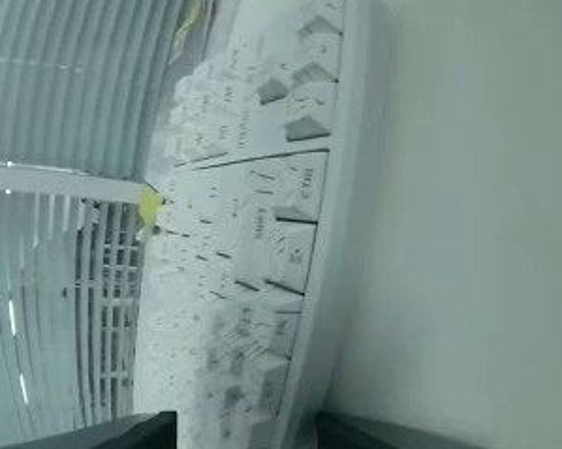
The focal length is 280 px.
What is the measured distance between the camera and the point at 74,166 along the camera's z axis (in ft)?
1.09

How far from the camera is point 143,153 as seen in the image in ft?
1.26

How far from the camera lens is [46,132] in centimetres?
30.4

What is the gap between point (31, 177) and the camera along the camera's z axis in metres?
0.28

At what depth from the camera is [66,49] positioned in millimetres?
302

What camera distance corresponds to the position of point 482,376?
2.10 inches

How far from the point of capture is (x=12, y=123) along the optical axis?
0.901 feet

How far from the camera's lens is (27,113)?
285 millimetres

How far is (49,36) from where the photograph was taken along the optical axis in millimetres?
282
